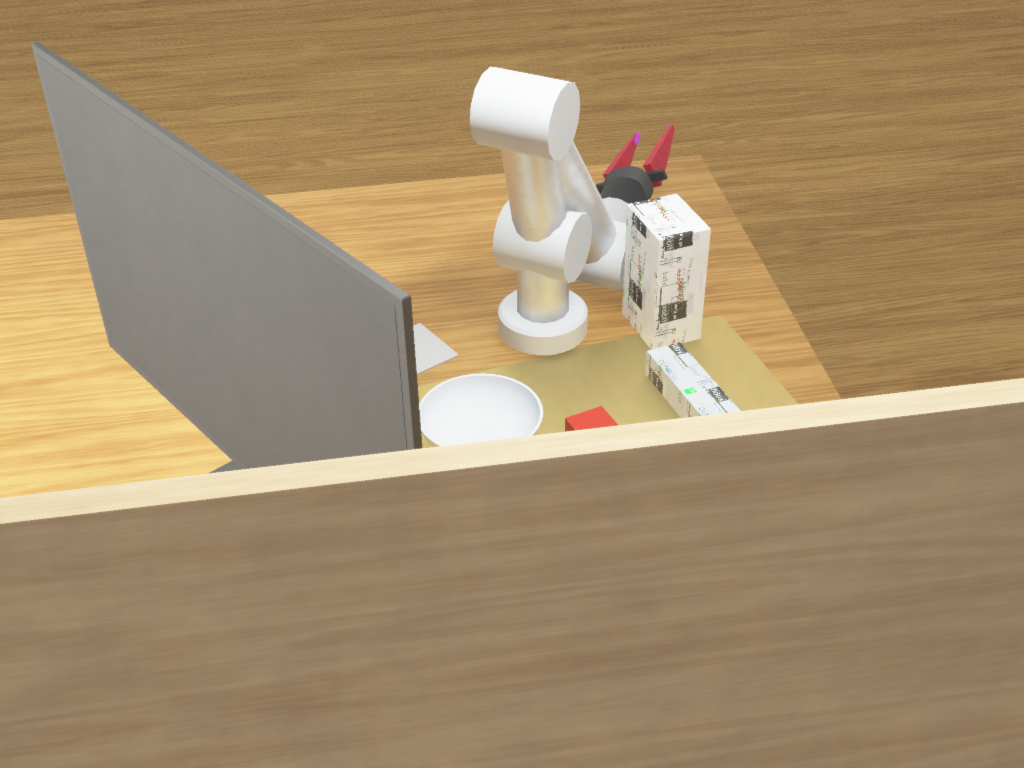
i need the depth for the box @ (665, 270)

1.50 m.

Need depth of the bowl @ (479, 410) from the camera.

1.47 m.

Which one is closer up, the surface at (853, 17) or the monitor @ (230, 293)?

The monitor @ (230, 293).

Estimate depth: the surface at (199, 347).

1.23 m.

How far off is the surface at (315, 287) from whoever took this picture?

0.98 m.

Measure how far the monitor @ (230, 293) and the box @ (665, 270) are from each other.

0.57 m.

